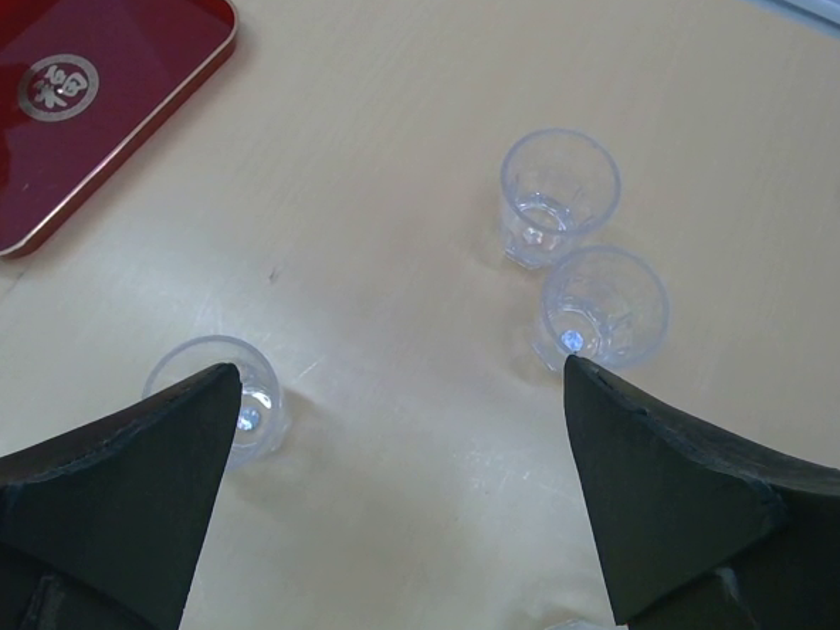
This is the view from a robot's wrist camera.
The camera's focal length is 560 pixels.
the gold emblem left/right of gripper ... left
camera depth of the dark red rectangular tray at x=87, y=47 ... 40 cm
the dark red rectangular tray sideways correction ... left 23 cm
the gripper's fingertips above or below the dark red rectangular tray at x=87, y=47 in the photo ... below
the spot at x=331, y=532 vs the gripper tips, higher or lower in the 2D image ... lower
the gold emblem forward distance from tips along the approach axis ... 28 cm
